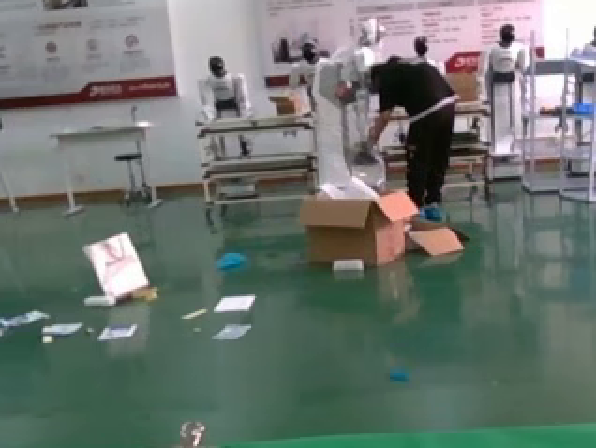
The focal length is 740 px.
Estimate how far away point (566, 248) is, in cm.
483.9
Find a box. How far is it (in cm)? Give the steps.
Position in the image: (349, 227)
Endpoints: (308, 232), (404, 228)
Span in the image = sqrt((404 - 308)^2 + (232 - 228)^2) = 96 px
True span ≈ 62.2 cm
Distance = focal length * true span / span in the image = 740 * 62.2 / 96 = 479.5 cm
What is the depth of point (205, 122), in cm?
646.3
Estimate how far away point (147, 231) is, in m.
6.06
